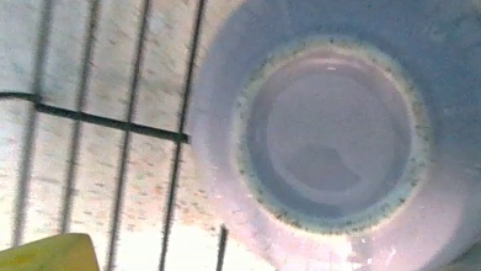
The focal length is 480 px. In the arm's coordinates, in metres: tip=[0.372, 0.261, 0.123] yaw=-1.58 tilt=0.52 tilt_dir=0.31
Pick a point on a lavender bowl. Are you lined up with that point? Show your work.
Lavender bowl: pixel (343, 136)
Where the gripper would land: (334, 220)
Offset right in the image: about 0.003 m
Offset up in the image: about 0.021 m
Image right, in the arm's axes = (cos(yaw), sin(yaw)) = (cos(-1.58), sin(-1.58)) = (-0.009, -1.000)
Image up, in the arm's axes = (-sin(yaw), cos(yaw)) = (1.000, -0.009)
Move = offset right * image right + offset up * image up = 0.003 * (-0.009, -1.000) + 0.021 * (1.000, -0.009) = (0.021, -0.003) m
New position = tip + move = (0.372, 0.261) + (0.021, -0.003) = (0.393, 0.258) m
Distance to move = sqrt(0.021^2 + (-0.003)^2) = 0.021 m
Lined up (within 0.02 m)? 0.021 >= 0.02, so no
